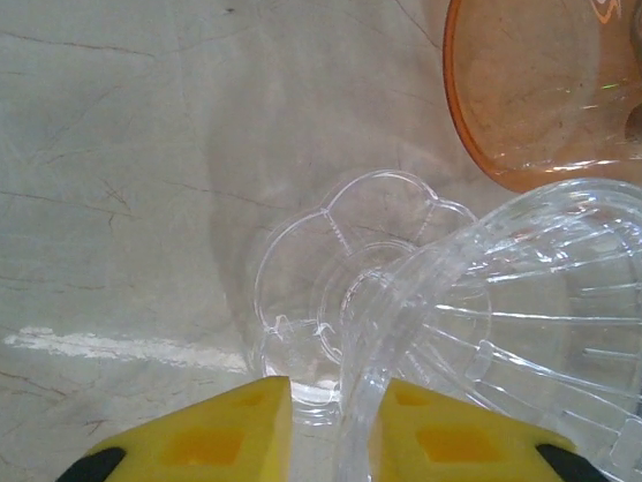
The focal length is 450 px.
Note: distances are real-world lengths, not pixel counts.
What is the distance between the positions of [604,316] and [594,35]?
128 millimetres

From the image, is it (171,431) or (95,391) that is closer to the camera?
(171,431)

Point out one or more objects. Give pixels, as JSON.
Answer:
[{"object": "clear dripper", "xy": [563, 296]}]

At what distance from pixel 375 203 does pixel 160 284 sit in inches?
3.02

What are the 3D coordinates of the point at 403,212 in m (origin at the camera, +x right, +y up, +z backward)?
(0.031, 0.011, -0.168)

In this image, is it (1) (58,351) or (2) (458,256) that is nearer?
(1) (58,351)

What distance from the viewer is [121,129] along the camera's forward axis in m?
0.12

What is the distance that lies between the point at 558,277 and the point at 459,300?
0.05 metres

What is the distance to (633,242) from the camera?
0.631ft

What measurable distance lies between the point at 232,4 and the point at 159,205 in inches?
2.40

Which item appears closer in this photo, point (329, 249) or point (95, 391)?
point (95, 391)

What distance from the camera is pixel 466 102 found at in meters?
0.17

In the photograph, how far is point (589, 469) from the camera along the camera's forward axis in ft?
0.19

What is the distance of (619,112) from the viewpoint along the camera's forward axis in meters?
0.20

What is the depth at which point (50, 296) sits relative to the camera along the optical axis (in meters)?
0.12

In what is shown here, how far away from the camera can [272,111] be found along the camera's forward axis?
138mm

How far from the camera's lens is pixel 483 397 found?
200 mm

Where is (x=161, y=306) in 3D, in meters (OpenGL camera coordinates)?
(-0.048, -0.020, -0.137)
